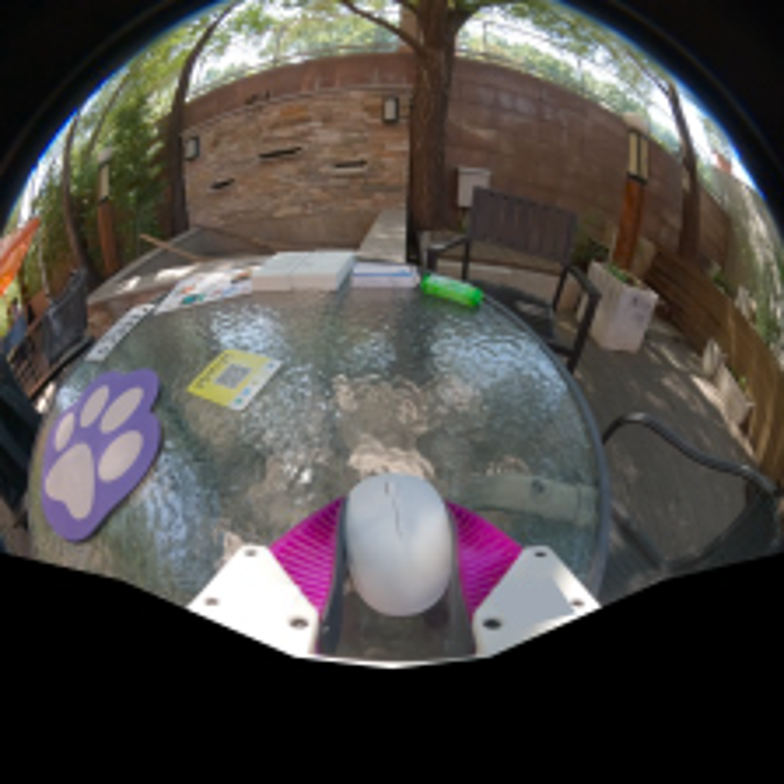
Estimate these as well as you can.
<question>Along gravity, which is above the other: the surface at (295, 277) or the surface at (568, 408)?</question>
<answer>It's the surface at (295, 277).</answer>
